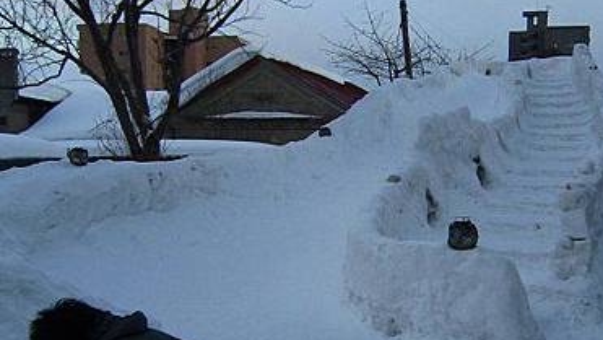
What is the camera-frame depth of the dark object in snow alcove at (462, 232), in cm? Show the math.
Edges: (462, 217), (462, 251)
Physical size across the view: about 27.3 cm
Size in the image = 251 - 217 = 34 px
Focal length: about 640 px
Depth = focal length * physical size / size in the image = 640 * 27.3 / 34 = 513.9 cm
